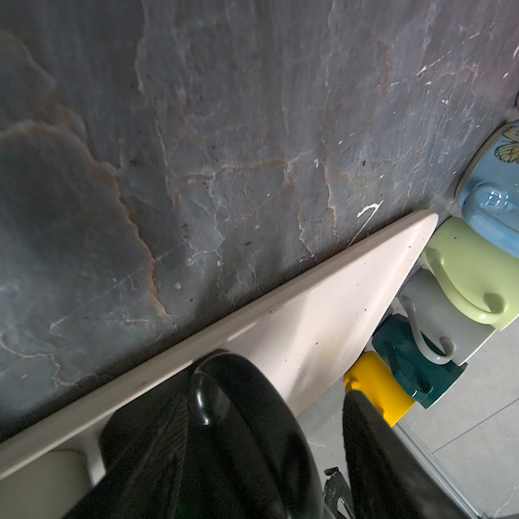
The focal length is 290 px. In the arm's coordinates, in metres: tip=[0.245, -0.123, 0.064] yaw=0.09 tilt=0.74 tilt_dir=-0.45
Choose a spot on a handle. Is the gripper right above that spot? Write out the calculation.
Handle: at (440, 359)
Going straight down, the gripper lands at: (264, 414)
Gap right in the image ≈ 0.230 m
Gap up in the image ≈ -0.227 m (as if seen from straight overhead; perspective puts the point's pixel above the landing spot)
Image right, in the arm's axes = (cos(yaw), sin(yaw)) = (cos(0.09), sin(0.09)) = (0.996, 0.090)
Image up, in the arm's axes = (-sin(yaw), cos(yaw)) = (-0.090, 0.996)
Move = gap right × image right + gap up × image up = 0.230 × (0.996, 0.090) + (-0.227) × (-0.090, 0.996) = (0.250, -0.205) m
New position = tip + move = (0.245, -0.123) + (0.250, -0.205) = (0.495, -0.328) m
Length of the move = √(0.250² + (-0.205)²) = 0.323 m
Lined up (within 0.02 m)? 0.323 ≥ 0.02, so no
